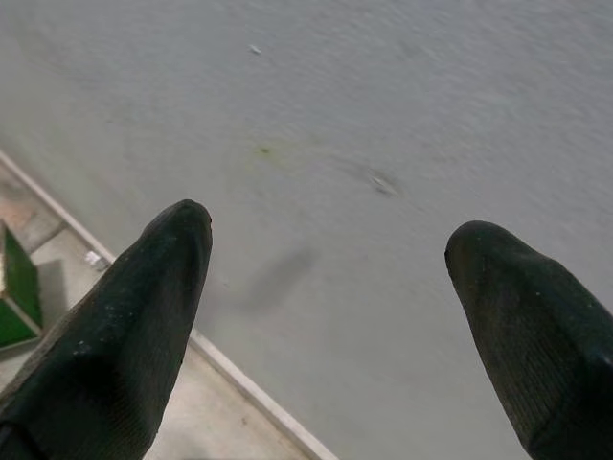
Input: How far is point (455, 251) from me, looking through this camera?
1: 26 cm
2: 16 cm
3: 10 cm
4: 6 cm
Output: 3: 10 cm
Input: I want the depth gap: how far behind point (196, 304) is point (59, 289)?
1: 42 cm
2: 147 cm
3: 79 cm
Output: 3: 79 cm
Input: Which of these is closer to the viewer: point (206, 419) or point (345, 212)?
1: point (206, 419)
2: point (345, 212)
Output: 2: point (345, 212)
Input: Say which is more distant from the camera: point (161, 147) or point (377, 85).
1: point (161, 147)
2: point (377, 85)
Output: 1: point (161, 147)
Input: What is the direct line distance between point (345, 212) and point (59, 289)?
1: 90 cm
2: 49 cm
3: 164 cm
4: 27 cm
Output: 1: 90 cm
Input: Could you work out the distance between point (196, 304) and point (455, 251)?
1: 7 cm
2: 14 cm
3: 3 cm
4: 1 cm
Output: 1: 7 cm
